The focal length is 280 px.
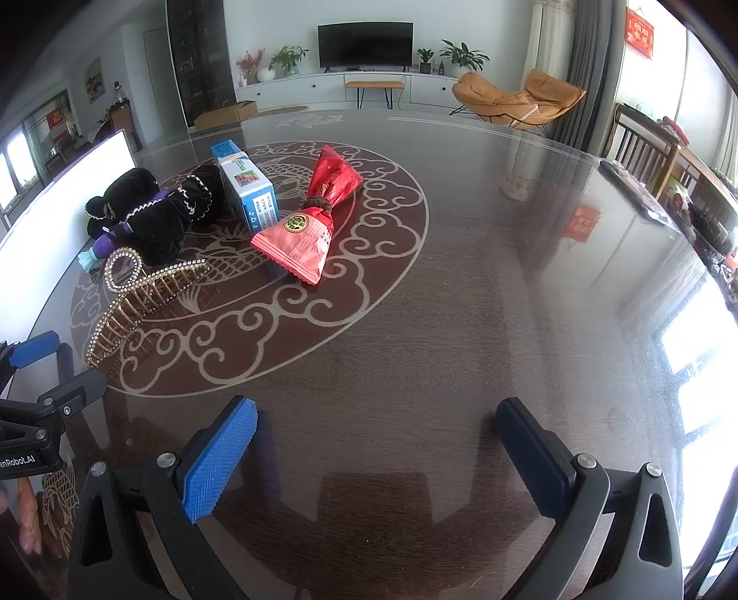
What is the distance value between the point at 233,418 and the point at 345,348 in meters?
0.060

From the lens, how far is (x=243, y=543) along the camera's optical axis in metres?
0.078

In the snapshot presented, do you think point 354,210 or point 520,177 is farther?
point 520,177

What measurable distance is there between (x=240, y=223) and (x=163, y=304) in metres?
0.087

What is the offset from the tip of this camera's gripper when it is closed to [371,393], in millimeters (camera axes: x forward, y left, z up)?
(-11, 2, 4)

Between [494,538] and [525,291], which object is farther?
[525,291]

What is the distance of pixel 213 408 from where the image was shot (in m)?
0.112

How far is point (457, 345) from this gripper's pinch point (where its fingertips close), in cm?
4.6

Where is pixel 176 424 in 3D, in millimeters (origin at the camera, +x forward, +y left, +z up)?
(105, 95, -52)

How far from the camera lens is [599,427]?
0.101 meters

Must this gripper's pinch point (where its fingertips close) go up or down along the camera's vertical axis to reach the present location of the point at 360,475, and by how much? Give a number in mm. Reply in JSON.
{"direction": "down", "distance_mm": 25}

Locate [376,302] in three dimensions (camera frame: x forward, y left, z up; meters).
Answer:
(0.148, -0.002, 0.007)

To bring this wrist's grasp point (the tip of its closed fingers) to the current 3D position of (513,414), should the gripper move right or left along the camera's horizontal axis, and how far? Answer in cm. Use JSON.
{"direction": "right", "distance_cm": 5.2}

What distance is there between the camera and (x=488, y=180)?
23.8 cm

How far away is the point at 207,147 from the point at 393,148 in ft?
1.027

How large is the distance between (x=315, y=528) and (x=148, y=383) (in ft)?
0.378

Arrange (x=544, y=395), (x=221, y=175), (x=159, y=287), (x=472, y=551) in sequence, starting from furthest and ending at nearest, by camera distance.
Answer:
(x=221, y=175) > (x=159, y=287) > (x=544, y=395) > (x=472, y=551)

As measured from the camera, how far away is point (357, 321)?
0.141 meters

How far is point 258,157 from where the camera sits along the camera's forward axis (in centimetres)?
28.0

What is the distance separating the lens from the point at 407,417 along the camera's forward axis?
112 millimetres

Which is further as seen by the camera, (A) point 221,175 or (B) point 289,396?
(A) point 221,175

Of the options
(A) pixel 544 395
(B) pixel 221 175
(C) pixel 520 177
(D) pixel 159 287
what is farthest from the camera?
(C) pixel 520 177

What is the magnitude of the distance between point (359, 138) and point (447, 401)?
0.322 metres

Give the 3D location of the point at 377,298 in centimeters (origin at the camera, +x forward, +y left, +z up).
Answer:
(14.9, -0.3, 0.9)

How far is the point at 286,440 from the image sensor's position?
4.17 inches

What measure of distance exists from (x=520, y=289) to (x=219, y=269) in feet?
0.625

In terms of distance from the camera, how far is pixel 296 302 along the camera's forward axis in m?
0.148
